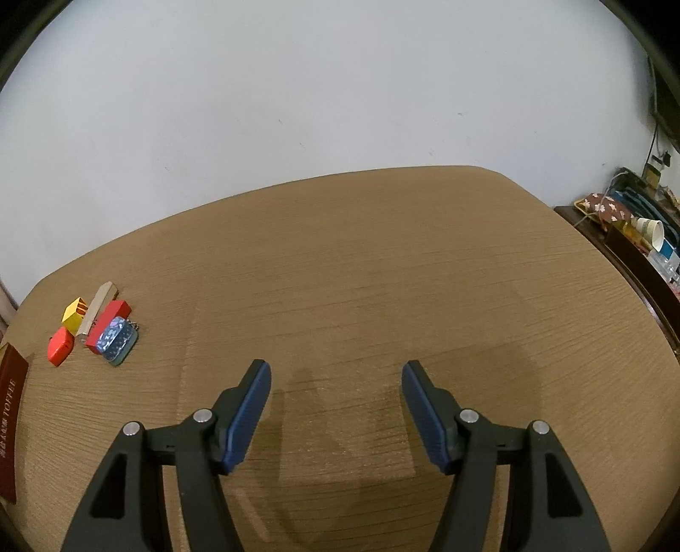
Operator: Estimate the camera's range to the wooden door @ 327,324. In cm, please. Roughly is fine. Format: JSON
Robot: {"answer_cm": null}
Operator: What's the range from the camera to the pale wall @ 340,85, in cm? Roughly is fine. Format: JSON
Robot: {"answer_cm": 32}
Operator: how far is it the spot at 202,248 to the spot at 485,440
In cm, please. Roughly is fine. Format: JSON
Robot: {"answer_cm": 33}
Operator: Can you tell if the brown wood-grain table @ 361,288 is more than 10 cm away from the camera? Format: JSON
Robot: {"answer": true}
